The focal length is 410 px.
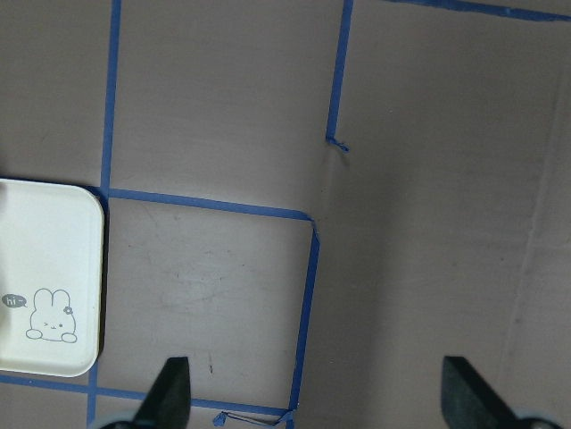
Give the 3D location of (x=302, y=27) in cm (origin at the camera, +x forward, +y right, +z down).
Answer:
(43.4, 1.6, -19.8)

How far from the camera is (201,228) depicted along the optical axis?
46.4cm

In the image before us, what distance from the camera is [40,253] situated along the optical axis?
18.40 inches

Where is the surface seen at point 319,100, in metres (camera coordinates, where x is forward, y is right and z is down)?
(0.444, 0.034, -0.124)

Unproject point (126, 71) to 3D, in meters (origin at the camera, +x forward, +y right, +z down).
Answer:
(0.440, -0.172, -0.154)

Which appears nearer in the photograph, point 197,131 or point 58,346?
point 197,131

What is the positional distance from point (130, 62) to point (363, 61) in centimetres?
24.7

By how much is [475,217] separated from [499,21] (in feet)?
0.68

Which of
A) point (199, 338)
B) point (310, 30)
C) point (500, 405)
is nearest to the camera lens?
point (500, 405)

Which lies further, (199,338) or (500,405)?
(199,338)

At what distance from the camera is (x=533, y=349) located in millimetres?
484

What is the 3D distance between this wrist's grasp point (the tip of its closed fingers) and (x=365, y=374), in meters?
0.36

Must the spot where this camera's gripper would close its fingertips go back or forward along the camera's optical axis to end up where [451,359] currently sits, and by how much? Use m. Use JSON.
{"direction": "back", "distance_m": 0.019}

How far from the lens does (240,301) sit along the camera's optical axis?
18.74 inches

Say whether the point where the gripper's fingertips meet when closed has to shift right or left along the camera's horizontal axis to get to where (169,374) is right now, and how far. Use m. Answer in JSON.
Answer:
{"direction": "left", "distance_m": 0.050}

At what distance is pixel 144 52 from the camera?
0.44 m

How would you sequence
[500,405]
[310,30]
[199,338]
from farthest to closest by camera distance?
[199,338] → [310,30] → [500,405]

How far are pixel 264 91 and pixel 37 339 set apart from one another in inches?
15.25

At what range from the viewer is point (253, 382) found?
49.0 cm

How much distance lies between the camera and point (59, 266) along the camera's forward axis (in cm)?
46.9

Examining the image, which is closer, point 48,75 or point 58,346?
point 48,75

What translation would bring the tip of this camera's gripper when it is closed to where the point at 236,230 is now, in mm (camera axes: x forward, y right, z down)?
(304, -70, -42)

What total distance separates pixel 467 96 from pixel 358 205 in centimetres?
16.4

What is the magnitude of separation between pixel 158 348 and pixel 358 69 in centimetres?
38.6

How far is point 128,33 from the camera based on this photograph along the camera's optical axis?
43.5cm

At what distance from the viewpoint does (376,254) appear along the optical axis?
18.41 inches

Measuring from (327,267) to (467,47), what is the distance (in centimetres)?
27.9
